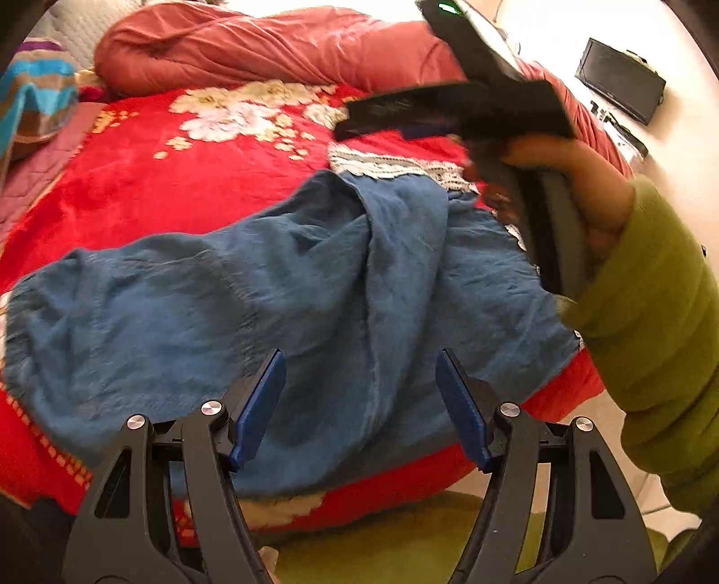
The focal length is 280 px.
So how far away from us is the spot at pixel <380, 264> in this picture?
approximately 7.4 inches

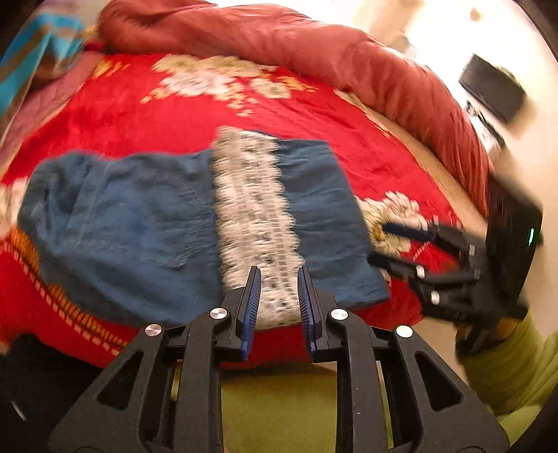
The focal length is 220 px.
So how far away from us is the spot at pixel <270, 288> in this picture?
approximately 6.2 inches

